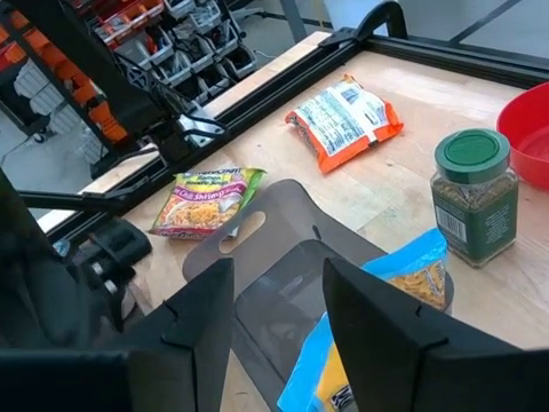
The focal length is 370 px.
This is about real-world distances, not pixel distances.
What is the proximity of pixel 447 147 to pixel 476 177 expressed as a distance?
3.1 cm

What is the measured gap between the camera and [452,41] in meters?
2.18

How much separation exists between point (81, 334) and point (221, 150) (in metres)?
0.44

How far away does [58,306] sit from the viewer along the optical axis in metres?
0.22

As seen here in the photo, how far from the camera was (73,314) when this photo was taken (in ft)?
0.72

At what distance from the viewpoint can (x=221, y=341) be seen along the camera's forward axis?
81 mm

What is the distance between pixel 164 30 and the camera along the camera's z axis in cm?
198.1

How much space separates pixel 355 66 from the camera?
630mm

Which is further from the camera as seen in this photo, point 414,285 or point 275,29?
point 275,29

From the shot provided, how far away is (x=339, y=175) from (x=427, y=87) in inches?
7.16

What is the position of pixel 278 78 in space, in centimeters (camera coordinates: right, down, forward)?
(0.5, -23.0, 67.2)

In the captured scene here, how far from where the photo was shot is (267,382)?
0.32 meters

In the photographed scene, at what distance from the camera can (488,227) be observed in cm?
28.7

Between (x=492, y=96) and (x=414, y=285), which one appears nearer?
(x=414, y=285)

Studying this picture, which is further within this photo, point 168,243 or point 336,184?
point 168,243

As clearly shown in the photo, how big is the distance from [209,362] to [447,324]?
44 mm

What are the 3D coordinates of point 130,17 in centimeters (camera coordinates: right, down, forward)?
(-76.2, -99.6, 189.1)

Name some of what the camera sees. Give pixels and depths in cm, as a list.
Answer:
- blue pasta bag (426, 282): 21.1 cm
